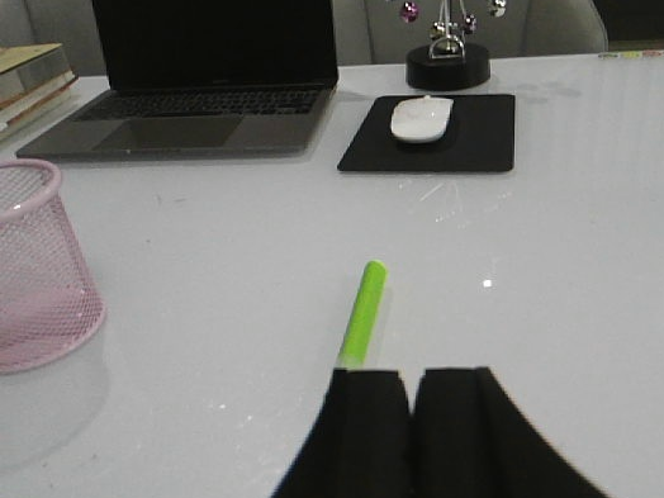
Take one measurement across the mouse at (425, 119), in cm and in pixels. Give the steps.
True size ≈ 5.8 cm
Edge pixels: (392, 119), (449, 119)
Apparent size = 449 − 392 = 57 px
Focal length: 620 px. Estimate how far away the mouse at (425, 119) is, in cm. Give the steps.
Depth = focal length × true size / apparent size = 620 × 5.8 / 57 = 63.1 cm
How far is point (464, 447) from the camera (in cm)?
9.5
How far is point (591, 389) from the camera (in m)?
0.331
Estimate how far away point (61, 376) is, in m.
0.368
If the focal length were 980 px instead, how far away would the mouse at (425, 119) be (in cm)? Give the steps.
Depth = focal length × true size / apparent size = 980 × 5.8 / 57 = 99.7 cm
